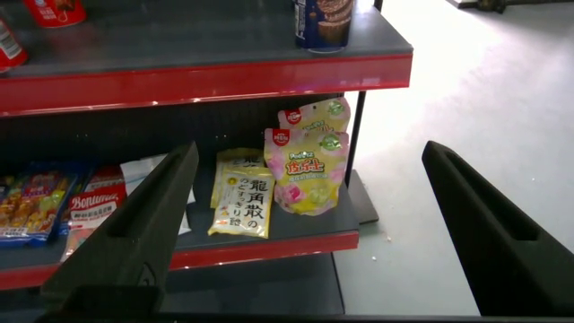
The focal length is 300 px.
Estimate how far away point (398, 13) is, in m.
3.081
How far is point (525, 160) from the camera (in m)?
1.645
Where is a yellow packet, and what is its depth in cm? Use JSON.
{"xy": [247, 182], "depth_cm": 74.5}
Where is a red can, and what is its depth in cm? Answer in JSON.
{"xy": [56, 13], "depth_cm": 41.9}
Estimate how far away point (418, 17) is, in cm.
301.7
